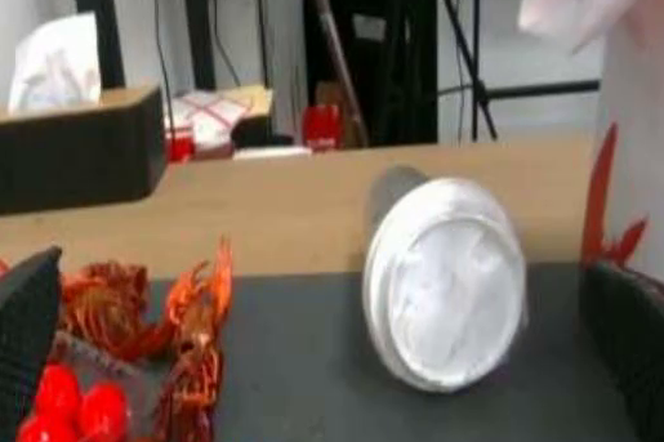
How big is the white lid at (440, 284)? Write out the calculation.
Real size: about 8.4 cm
Edges: (364, 284), (524, 284)
Apparent size = 524 - 364 = 160 px
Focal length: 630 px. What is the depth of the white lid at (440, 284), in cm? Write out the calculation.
Distance from the camera = focal length * real size / apparent size = 630 * 8.4 / 160 = 33.1 cm
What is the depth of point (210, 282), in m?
0.45
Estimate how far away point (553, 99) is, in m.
2.54
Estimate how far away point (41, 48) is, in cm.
67.6
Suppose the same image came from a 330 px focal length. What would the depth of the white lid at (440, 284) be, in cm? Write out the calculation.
Distance from the camera = focal length * real size / apparent size = 330 * 8.4 / 160 = 17.3 cm
